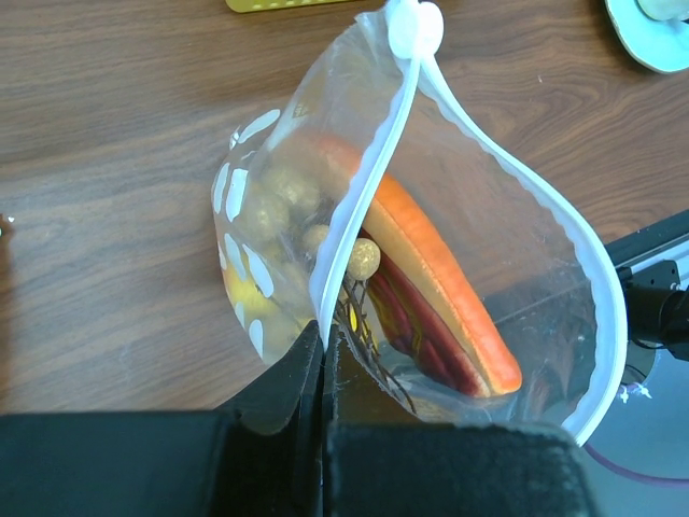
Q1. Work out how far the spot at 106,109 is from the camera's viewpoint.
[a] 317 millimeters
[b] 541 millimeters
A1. a

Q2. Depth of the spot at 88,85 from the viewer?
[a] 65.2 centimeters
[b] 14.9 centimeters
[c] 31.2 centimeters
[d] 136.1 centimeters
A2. c

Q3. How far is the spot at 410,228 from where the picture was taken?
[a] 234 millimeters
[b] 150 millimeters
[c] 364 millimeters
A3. a

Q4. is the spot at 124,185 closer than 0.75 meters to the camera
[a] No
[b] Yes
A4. b

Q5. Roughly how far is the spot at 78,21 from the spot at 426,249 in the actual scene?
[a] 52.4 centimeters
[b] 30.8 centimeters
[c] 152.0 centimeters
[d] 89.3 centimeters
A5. b

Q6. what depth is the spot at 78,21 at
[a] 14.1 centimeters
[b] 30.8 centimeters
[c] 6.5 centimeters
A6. b

